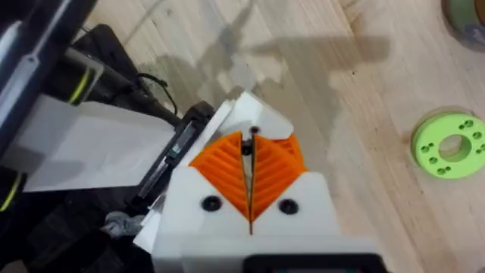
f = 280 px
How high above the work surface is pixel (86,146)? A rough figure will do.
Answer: 26 cm
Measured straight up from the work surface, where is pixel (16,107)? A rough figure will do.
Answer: 30 cm
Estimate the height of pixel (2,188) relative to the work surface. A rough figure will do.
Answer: 30 cm
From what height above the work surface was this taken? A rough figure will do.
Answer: 39 cm
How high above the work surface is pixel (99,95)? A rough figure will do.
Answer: 19 cm
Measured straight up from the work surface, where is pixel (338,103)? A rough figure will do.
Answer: 0 cm
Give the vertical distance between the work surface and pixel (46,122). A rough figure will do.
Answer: 28 cm
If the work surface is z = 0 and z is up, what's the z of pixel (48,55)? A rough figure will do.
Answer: 30 cm
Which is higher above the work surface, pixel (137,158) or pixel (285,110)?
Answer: pixel (137,158)
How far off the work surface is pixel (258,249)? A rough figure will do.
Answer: 32 cm
